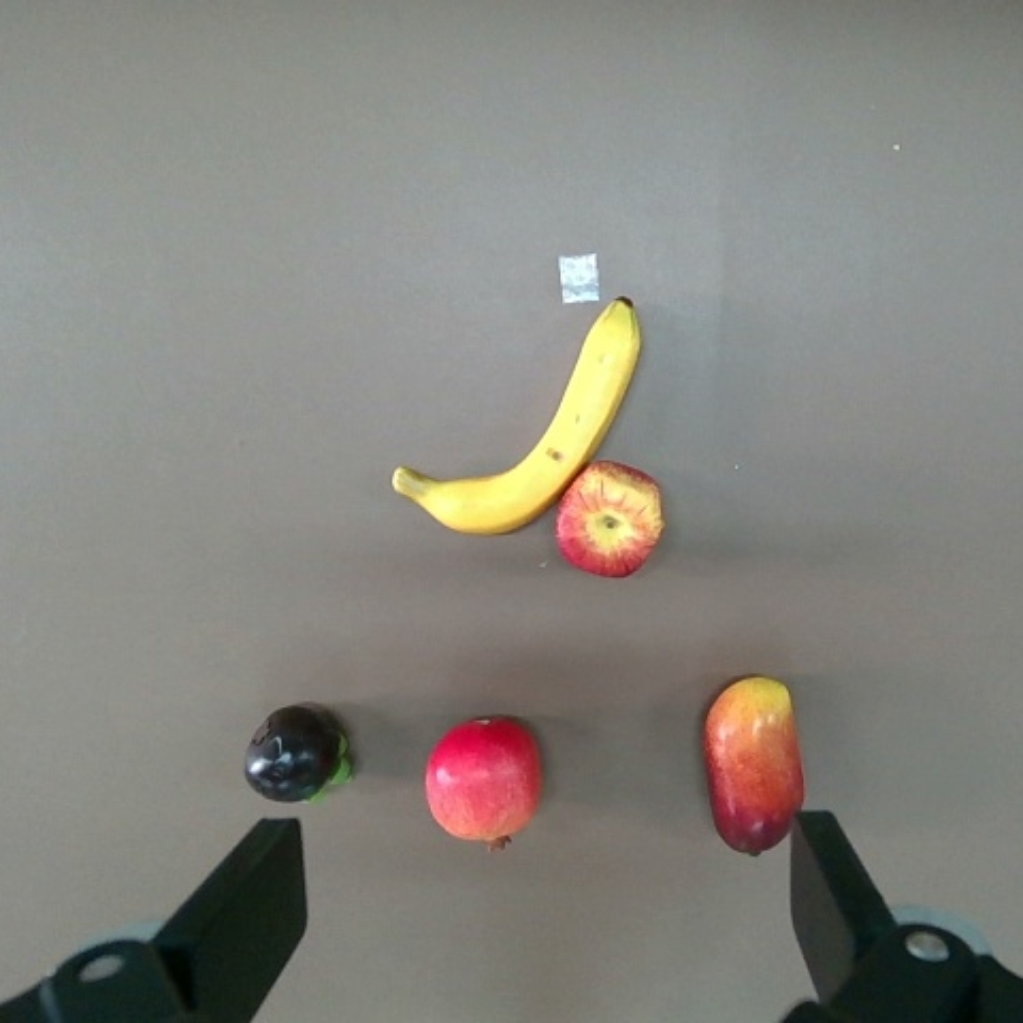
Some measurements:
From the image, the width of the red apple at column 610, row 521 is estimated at six centimetres.
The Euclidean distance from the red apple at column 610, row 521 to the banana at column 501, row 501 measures seven centimetres.
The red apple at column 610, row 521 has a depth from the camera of fifty centimetres.
